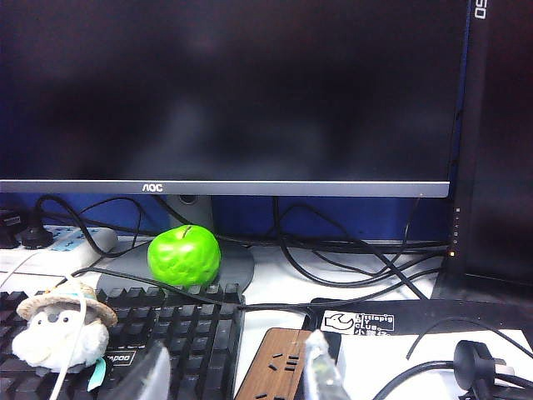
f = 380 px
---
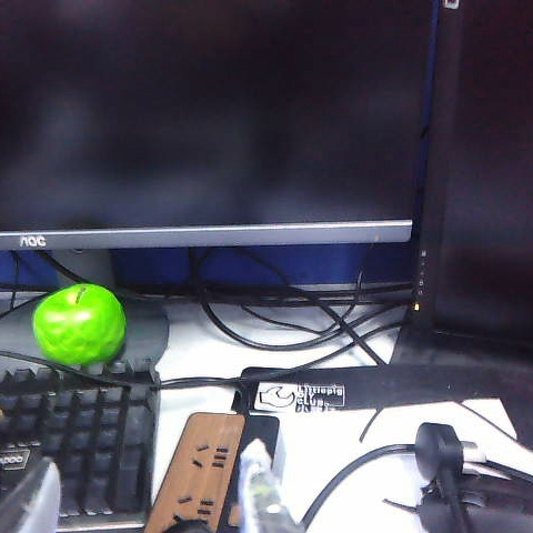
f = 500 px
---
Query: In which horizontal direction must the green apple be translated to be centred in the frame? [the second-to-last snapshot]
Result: right
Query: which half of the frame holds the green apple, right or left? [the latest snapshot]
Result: left
